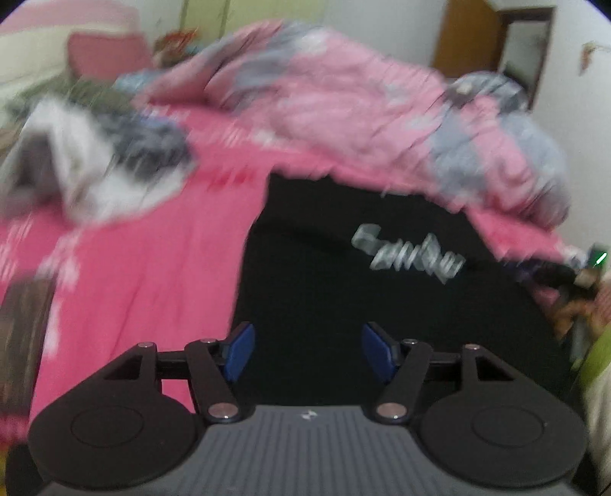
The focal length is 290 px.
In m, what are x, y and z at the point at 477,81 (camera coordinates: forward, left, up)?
(0.666, -0.554, 0.586)

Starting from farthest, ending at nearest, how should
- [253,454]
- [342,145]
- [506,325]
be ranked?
1. [342,145]
2. [506,325]
3. [253,454]

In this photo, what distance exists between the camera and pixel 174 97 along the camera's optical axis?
84.7cm

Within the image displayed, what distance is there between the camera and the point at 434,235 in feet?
1.451

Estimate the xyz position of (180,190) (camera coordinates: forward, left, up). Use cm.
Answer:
(41.0, 20.2, 11.0)

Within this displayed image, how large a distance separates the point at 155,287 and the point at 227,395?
22.1 cm

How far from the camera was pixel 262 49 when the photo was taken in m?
0.726

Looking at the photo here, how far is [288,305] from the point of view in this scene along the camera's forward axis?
0.875ft

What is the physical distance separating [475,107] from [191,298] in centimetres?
93.1

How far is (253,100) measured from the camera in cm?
76.0

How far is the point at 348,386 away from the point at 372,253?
200mm

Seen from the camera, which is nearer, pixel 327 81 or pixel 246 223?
pixel 246 223

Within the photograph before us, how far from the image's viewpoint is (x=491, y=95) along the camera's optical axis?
0.666 m

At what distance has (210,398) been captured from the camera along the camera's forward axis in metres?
0.066

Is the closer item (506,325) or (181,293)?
(181,293)

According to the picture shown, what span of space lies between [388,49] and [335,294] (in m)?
2.524

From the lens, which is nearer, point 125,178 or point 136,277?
point 136,277

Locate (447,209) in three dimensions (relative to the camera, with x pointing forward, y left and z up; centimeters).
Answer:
(54.1, -29.5, 10.7)

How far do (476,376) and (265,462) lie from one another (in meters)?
0.064

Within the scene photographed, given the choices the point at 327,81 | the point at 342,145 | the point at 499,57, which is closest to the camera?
the point at 342,145

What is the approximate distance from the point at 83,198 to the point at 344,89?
0.758m

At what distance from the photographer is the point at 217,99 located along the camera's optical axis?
0.834 meters

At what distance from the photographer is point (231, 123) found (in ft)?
2.432
